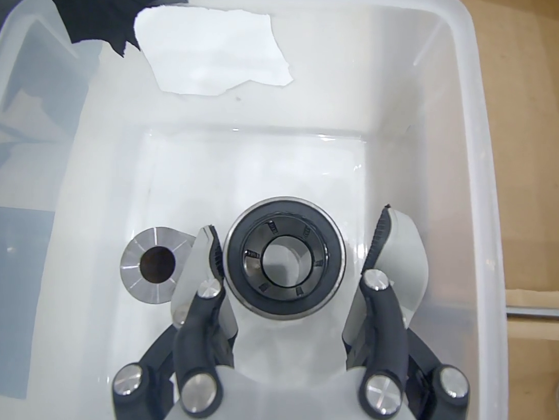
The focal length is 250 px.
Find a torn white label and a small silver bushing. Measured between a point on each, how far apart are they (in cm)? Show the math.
Torn white label: at (212, 50), depth ≈ 12.1 cm
Small silver bushing: at (153, 266), depth ≈ 12.4 cm
Offset in the image plane ≈ 11.3 cm
Depth offset = 12.4 - 12.1 = 0.3 cm
Straight-line distance = √(offset in the image plane² + depth offset²) = √(11.3² + 0.3²) = 11.3 cm
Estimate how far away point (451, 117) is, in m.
0.09
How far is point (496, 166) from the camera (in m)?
0.18
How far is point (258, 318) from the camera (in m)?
0.17
